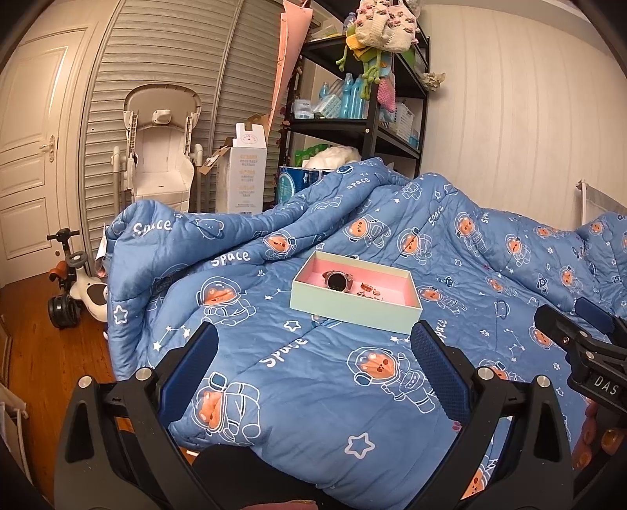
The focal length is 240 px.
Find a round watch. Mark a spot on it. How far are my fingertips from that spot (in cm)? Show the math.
Where the fingertips would meet: at (312, 316), depth ≈ 13.1 cm
Round watch: at (336, 280), depth ≈ 42.6 cm
Forward = object depth - fingertip depth = 42.6 - 13.1 = 29.5 cm
Right of the fingertips ≈ 4.2 cm
Down from the fingertips ≈ 1.4 cm
Total distance = √(forward² + right² + down²) = √(29.5² + 4.2² + 1.4²) = 29.8 cm
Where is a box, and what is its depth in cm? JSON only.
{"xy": [397, 314], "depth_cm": 32.9}
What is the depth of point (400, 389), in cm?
22.9
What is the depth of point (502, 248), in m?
0.55
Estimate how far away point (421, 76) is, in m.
1.08
